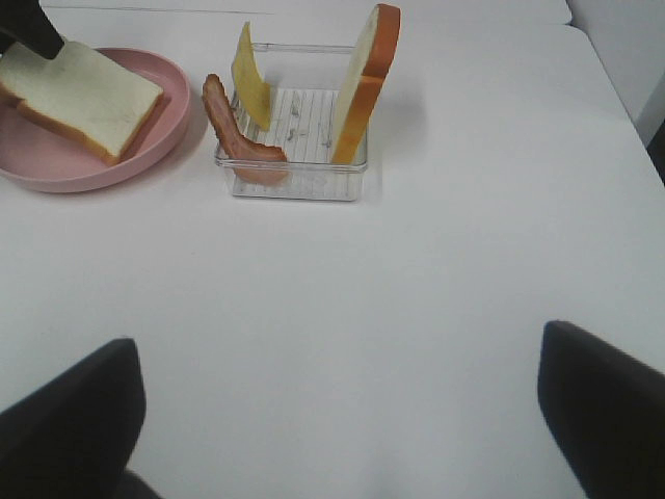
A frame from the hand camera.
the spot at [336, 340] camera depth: 15.3 inches
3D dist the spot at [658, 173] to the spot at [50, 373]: 21.9 inches
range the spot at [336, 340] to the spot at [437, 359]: 3.0 inches
